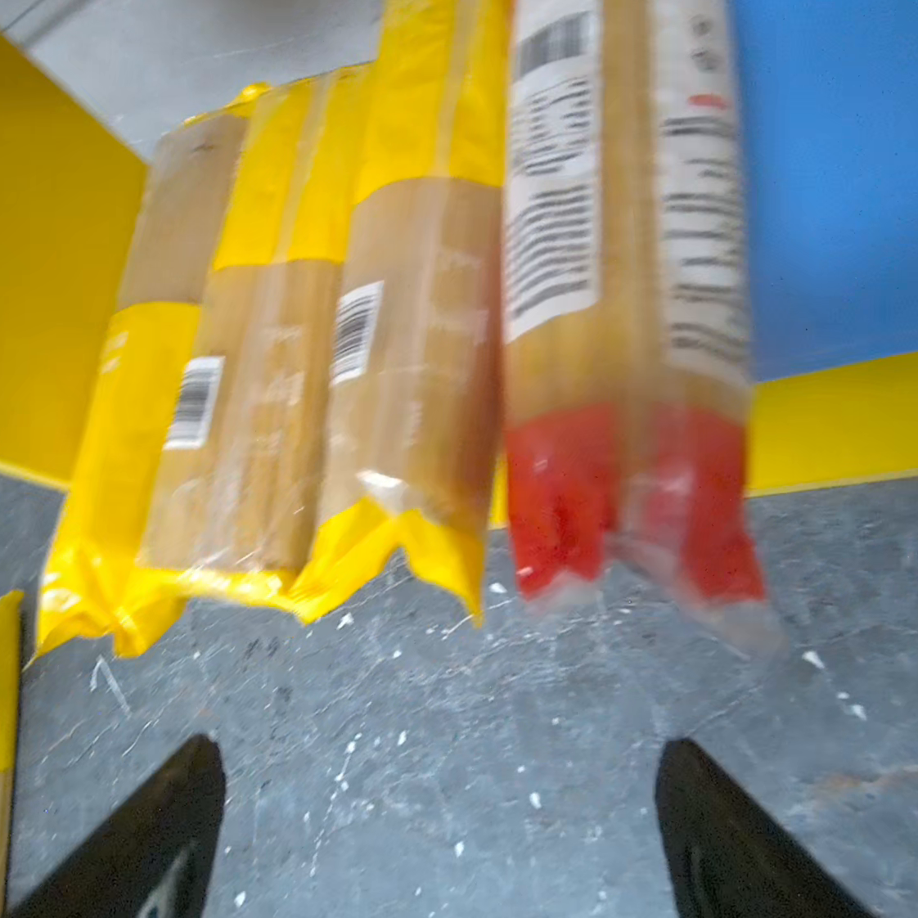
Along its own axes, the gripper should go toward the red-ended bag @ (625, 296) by 5.4 cm to the right and 5.3 cm up.
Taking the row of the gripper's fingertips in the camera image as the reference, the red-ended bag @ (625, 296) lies above it.
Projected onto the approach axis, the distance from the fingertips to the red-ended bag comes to 9.5 cm.
